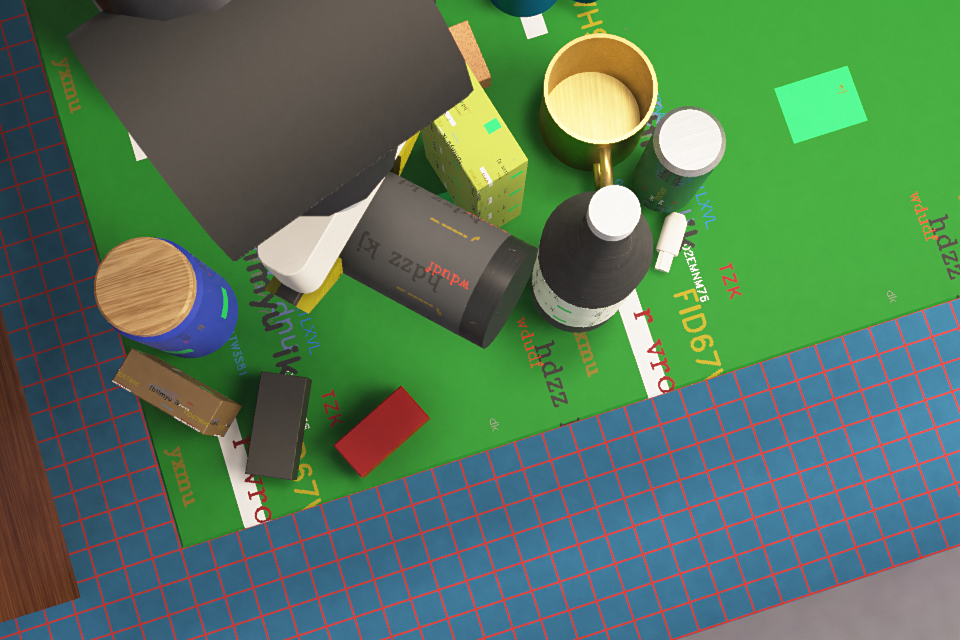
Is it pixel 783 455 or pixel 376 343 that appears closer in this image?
pixel 376 343

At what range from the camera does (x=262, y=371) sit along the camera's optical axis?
98.3 cm

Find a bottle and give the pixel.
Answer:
(590, 258)

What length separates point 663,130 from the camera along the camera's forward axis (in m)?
0.90

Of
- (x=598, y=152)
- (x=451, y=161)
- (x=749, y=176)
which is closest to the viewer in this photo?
(x=451, y=161)

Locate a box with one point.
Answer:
(478, 158)

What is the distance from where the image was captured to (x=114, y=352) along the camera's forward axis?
173.8 cm

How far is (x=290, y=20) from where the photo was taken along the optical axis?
0.43 meters

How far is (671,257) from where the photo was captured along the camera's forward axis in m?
1.01

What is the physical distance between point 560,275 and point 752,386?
97.1 centimetres

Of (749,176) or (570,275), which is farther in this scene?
(749,176)

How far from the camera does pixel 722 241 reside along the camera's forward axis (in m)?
1.02

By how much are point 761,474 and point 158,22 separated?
55.40 inches

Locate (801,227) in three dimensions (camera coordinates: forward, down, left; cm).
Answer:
(102.6, -7.6, -26.6)

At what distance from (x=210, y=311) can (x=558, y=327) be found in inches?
10.95

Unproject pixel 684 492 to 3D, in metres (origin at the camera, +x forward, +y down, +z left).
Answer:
(1.711, 0.238, -0.282)

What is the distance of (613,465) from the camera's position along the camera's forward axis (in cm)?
171.6

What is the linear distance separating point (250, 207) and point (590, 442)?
1305mm

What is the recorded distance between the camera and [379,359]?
39.91 inches
